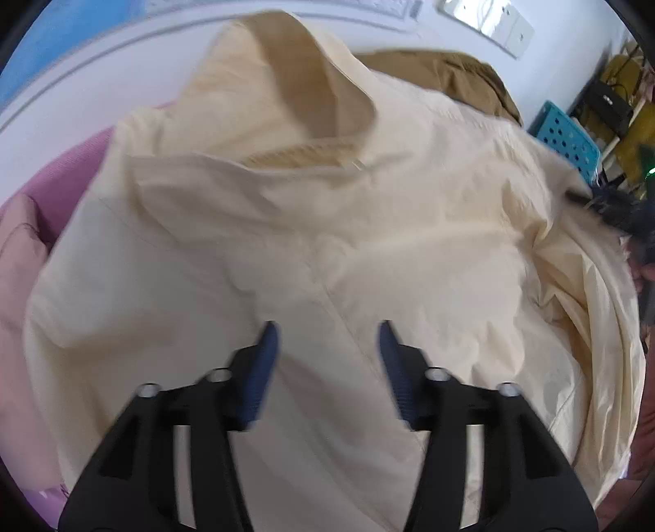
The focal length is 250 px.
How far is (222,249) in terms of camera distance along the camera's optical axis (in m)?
0.191

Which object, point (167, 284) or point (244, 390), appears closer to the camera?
point (244, 390)

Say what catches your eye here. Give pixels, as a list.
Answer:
- dusty-pink garment (21,254)
- cream hooded jacket (369,246)
- olive-brown garment (463,78)

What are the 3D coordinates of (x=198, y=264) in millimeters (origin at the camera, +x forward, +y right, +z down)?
(186, -106, 0)

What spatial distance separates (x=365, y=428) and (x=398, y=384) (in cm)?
10.5

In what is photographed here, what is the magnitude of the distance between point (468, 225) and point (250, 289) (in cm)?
22.1

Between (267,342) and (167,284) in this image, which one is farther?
(167,284)

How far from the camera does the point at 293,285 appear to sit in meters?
0.190

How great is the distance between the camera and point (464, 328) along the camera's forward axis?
0.629ft

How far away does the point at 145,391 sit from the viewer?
0.064 meters

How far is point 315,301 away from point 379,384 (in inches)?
3.16

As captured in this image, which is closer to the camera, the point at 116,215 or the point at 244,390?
the point at 244,390

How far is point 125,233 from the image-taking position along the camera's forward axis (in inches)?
7.18

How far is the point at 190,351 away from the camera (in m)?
0.156

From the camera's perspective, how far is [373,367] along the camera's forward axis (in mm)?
176

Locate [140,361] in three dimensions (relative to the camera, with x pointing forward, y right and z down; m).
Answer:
(0.142, -0.144, 0.075)

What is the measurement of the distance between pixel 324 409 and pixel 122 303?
0.183 metres

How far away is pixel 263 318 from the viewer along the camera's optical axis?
0.583 feet
